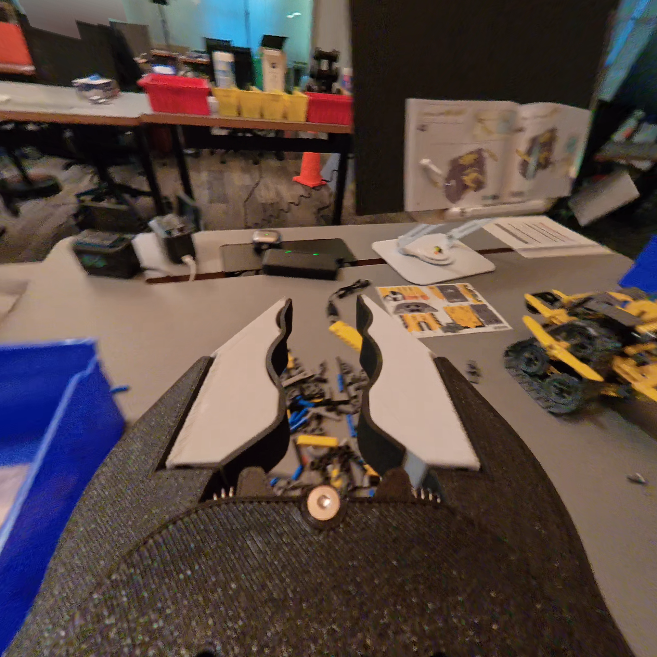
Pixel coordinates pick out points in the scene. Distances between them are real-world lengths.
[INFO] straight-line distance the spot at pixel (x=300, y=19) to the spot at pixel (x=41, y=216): 519 cm
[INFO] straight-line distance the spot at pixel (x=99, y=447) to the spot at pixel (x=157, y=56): 505 cm
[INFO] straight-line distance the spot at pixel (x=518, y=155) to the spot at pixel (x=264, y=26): 611 cm
